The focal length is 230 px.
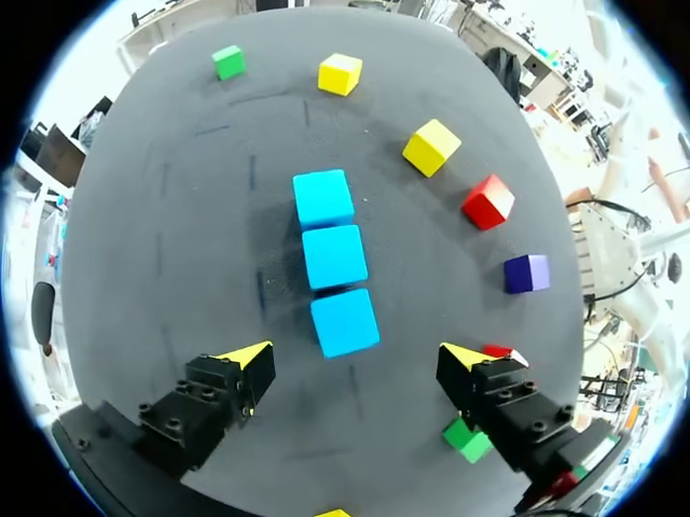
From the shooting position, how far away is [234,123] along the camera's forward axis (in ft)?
0.495

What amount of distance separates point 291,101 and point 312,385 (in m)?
0.231

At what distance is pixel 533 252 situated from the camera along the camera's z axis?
180mm

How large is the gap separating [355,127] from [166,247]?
179mm

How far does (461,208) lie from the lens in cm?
17.0

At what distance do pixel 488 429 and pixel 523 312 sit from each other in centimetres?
16.2

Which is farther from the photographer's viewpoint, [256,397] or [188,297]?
[188,297]

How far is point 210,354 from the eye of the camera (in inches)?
4.73

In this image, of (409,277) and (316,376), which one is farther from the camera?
(409,277)

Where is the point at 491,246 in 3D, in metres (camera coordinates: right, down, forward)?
(0.116, -0.015, 0.170)

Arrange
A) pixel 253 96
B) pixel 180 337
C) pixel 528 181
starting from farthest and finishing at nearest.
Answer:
pixel 528 181, pixel 253 96, pixel 180 337

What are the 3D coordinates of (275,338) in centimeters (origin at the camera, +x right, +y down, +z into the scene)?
(-5.0, 4.7, 13.1)

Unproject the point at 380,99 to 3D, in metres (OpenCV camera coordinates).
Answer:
(0.024, -0.160, 0.179)

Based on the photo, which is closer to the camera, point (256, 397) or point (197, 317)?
point (256, 397)

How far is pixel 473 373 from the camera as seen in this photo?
0.224 feet

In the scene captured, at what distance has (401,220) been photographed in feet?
0.520

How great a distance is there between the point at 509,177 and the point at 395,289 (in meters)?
0.184

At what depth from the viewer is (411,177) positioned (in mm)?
167

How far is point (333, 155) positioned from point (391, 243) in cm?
8.0

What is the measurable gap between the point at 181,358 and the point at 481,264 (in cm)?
24.0

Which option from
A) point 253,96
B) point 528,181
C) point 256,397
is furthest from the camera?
point 528,181

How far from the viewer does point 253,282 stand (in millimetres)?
134

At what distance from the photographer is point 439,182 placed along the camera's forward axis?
0.171 meters
